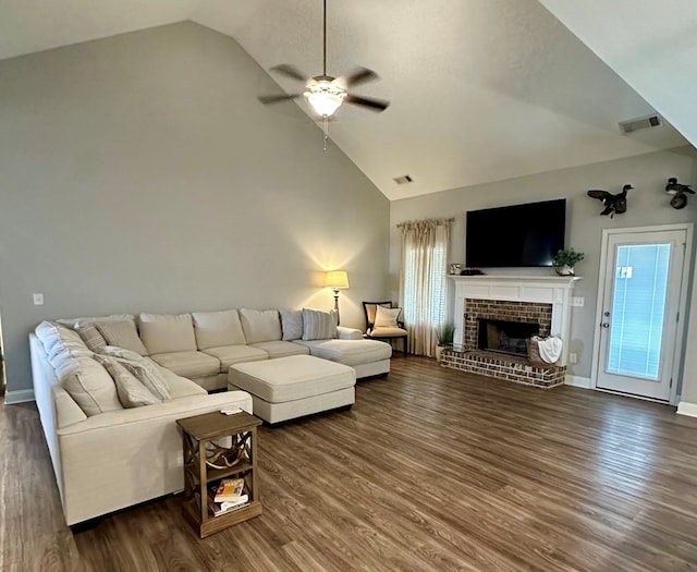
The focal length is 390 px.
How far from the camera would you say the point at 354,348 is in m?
5.03

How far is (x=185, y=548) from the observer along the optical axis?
6.62ft

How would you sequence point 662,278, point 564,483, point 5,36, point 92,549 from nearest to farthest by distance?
point 92,549
point 564,483
point 5,36
point 662,278

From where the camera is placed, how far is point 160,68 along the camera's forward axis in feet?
15.7

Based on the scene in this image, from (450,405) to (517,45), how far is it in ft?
12.4

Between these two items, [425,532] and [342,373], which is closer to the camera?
[425,532]

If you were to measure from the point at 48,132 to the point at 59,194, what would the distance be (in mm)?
654

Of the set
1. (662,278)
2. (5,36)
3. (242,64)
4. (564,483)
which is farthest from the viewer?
(242,64)

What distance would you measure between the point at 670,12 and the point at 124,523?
417 centimetres

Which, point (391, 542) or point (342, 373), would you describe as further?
point (342, 373)

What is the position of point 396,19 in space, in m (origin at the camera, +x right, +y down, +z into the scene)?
(0.52, -2.84, 4.14)

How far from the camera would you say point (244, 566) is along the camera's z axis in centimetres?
191

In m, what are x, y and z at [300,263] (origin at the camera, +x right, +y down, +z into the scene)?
(-0.78, -0.37, 6.24)

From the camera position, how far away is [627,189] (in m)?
4.54

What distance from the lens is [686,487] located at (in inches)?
106

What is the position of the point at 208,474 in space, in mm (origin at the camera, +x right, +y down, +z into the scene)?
(-782, 1052, 2172)

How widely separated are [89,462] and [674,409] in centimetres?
543

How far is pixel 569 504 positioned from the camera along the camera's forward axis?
2.46 metres

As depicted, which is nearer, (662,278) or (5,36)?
(5,36)

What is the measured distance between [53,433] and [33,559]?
2.14 ft

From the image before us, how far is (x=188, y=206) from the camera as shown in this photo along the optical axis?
5.13 metres

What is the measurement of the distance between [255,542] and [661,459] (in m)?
3.16

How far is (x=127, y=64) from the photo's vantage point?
15.0 ft
